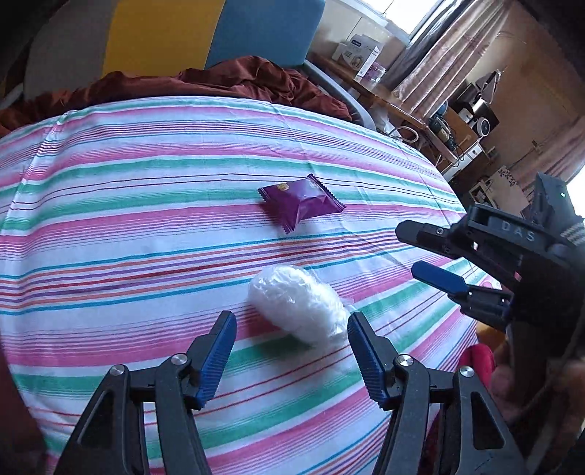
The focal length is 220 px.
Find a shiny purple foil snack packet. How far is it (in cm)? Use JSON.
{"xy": [301, 201], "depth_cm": 18.1}
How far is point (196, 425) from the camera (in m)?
0.10
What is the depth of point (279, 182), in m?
0.23
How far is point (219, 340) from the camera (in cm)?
8.9
